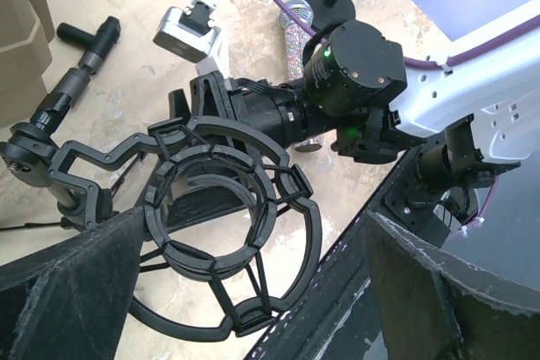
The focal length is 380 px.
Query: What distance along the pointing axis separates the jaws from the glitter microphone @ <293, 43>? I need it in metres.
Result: 0.400 m along the approach axis.
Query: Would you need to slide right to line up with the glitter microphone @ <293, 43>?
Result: yes
